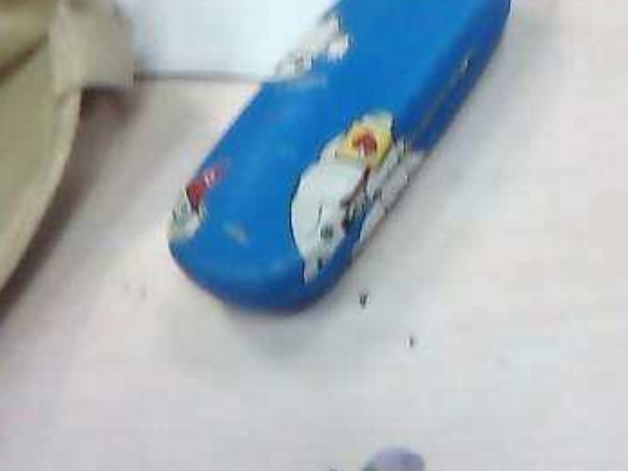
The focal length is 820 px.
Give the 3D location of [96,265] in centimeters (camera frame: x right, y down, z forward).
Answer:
(-7.5, 1.0, 30.5)

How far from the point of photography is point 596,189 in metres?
0.24

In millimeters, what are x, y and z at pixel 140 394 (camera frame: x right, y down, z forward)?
(-51, 47, 262)

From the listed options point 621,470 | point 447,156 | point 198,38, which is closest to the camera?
point 621,470

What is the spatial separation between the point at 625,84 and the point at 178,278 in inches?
6.36

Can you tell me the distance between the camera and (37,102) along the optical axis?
0.35 metres

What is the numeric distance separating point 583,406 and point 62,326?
0.18 meters

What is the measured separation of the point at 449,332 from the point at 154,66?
0.20 m

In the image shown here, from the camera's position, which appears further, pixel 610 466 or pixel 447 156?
pixel 447 156

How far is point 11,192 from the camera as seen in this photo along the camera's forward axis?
0.33 m

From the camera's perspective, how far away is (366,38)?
270 mm

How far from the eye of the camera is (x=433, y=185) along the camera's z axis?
0.869 feet

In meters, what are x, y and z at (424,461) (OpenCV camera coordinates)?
(0.028, 0.057, 0.212)

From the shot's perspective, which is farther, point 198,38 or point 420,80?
point 198,38

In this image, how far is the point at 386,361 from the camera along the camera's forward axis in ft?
0.77

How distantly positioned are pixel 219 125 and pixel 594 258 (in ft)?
0.53

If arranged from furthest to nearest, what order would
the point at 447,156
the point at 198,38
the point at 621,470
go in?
the point at 198,38
the point at 447,156
the point at 621,470

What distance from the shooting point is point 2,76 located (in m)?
0.37

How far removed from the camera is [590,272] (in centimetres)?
22.2

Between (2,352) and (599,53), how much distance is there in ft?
0.74

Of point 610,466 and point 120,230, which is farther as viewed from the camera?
point 120,230

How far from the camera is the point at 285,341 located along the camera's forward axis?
25.1cm

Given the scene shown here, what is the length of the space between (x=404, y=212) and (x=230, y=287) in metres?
0.06
